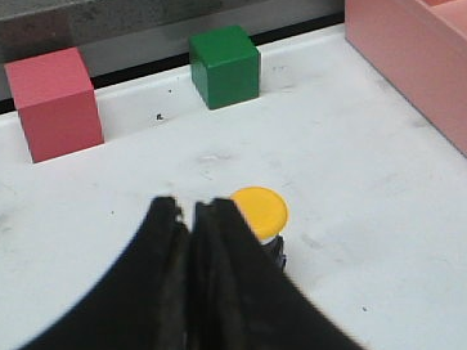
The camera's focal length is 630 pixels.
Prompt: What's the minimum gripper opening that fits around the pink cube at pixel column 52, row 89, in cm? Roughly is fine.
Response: About 6 centimetres across.

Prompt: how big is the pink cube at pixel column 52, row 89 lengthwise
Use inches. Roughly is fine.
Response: Maybe 3 inches.

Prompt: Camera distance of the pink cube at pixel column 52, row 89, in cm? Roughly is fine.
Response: Somewhere near 48 centimetres.

